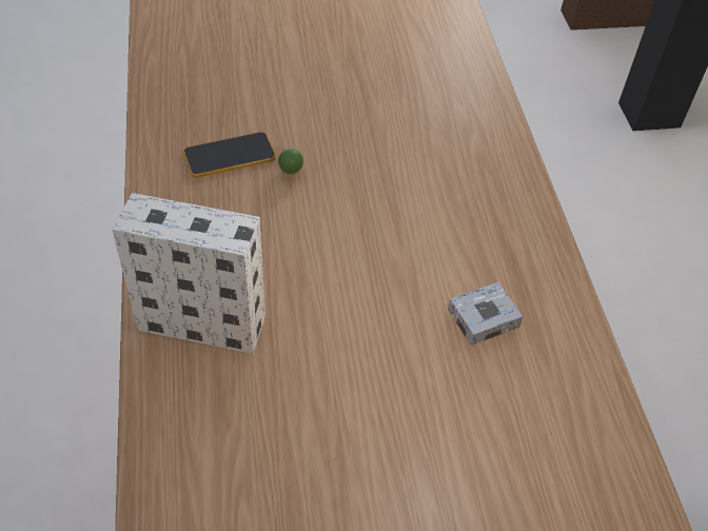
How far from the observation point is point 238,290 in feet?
3.74

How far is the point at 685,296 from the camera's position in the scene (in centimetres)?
256.2

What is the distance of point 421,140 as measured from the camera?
1.56 meters

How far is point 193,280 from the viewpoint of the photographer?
1.15m

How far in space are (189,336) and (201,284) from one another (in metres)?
0.13

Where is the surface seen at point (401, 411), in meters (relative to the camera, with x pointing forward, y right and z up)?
(1.203, 0.066, -0.202)

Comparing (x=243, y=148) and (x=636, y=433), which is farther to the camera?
(x=243, y=148)

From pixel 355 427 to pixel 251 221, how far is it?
1.032 ft

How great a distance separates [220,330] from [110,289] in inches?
53.72

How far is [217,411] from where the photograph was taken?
1191mm

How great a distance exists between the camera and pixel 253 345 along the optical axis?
1243mm

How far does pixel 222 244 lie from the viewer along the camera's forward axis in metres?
1.09

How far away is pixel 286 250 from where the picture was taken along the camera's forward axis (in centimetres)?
137.9

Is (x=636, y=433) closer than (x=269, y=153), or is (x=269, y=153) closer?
(x=636, y=433)

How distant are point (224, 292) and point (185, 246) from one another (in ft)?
0.30

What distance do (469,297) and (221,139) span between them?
542mm

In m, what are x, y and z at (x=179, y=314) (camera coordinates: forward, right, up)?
(1.213, -0.243, -0.068)

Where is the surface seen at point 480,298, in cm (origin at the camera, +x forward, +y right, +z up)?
(129.8, 19.0, -5.0)

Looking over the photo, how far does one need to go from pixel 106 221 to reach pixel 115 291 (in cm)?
27.5

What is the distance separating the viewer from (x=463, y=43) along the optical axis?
1744mm
